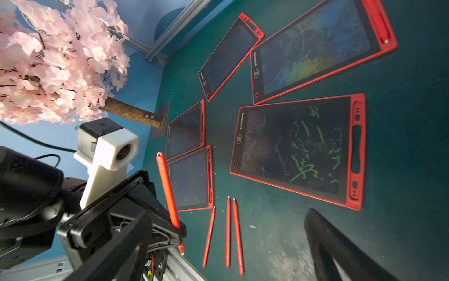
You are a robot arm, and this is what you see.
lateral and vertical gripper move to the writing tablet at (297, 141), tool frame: Right 4.7 in; down 1.7 in
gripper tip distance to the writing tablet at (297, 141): 8.3 in
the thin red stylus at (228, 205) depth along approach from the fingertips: 6.7 in
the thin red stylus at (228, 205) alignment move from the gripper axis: Right 0.2 in; down 7.5 in
